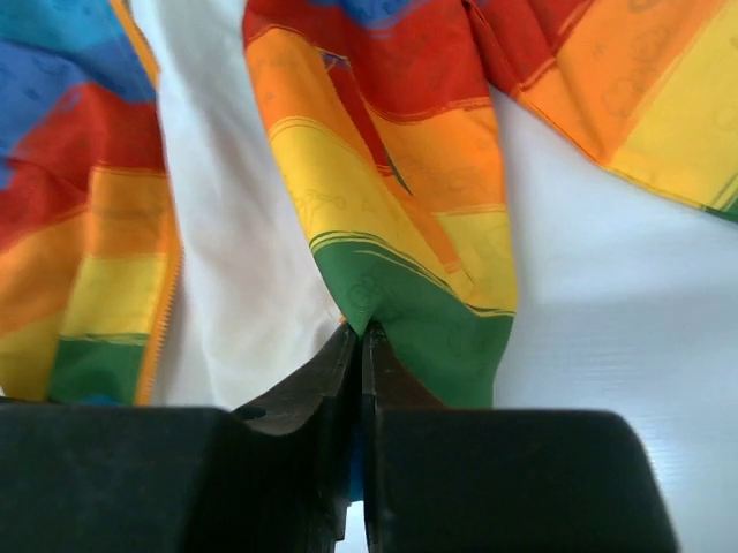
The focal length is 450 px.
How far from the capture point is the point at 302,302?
26.9cm

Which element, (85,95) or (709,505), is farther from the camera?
(85,95)

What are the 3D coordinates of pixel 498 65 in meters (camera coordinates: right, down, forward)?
(0.068, -0.118, 0.255)

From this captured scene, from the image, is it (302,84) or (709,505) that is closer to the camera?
(302,84)

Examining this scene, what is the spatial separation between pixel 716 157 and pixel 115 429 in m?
0.287

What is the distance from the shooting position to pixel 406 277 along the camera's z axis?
0.526 ft

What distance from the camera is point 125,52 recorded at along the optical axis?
30.3 centimetres

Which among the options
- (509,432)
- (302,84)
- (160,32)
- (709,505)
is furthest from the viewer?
(160,32)

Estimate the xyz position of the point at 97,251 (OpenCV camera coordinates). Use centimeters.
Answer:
(-18.8, -1.4, 29.9)

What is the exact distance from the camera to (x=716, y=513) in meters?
0.237

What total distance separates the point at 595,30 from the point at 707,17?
52 millimetres

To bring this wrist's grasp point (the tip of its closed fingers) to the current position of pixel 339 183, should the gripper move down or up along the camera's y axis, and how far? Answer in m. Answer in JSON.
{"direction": "up", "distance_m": 0.052}

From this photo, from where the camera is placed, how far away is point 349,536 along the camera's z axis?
0.336ft

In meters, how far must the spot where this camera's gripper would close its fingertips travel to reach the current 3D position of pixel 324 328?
0.116

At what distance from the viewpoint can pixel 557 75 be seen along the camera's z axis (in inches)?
9.88

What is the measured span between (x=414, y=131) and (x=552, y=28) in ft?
0.315

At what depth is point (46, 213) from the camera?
0.997 feet

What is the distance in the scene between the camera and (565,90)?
0.250 meters

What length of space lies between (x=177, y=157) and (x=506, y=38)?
0.682 feet

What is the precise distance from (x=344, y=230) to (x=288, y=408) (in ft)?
0.279

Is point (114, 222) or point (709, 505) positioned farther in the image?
point (114, 222)

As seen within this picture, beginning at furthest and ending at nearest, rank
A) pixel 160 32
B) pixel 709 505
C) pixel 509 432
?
pixel 160 32, pixel 709 505, pixel 509 432

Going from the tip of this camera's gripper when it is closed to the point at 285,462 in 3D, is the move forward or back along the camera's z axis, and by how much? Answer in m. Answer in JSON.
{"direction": "back", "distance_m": 0.102}

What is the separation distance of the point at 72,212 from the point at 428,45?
259 mm

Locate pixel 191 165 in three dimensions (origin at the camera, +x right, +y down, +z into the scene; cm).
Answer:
(-11.5, -6.6, 27.6)

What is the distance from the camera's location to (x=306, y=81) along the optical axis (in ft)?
0.641

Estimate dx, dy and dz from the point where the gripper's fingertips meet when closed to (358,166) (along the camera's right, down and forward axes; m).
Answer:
(-0.002, -0.061, 0.027)
